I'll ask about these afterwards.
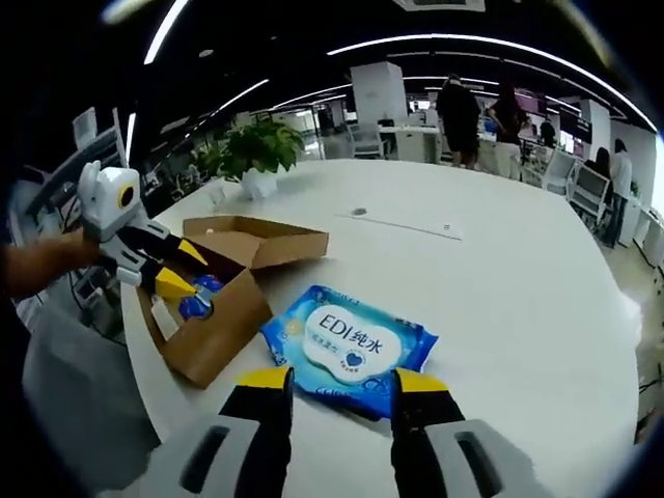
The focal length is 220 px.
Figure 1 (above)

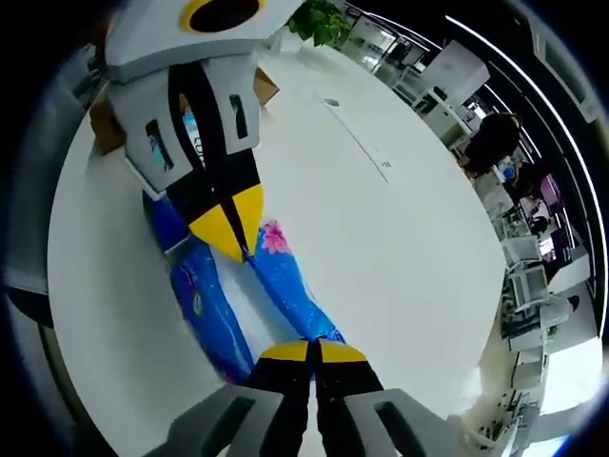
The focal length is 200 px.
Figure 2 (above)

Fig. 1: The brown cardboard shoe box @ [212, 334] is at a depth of 8.5 inches.
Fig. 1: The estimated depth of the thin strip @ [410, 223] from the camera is 17.8 inches.
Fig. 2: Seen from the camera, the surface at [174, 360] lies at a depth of 5.0 inches.
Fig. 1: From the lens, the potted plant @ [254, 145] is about 24.1 inches away.
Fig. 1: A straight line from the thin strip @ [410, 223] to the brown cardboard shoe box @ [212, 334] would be 16.5 inches long.
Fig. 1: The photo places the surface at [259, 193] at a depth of 29.6 inches.
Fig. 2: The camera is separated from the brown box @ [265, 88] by 9.5 inches.
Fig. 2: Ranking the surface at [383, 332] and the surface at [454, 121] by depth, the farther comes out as the surface at [454, 121].
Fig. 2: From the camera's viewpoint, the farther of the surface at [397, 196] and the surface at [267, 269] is the surface at [397, 196].
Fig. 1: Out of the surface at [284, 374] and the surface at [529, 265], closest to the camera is the surface at [284, 374].
